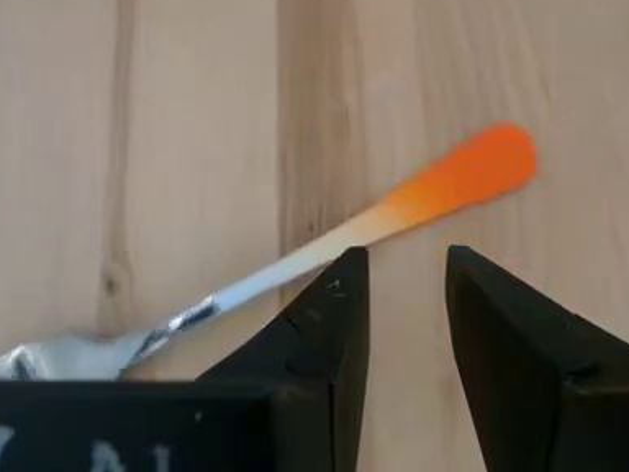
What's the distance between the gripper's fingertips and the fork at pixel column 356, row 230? Around 6.0 cm, I'd say.
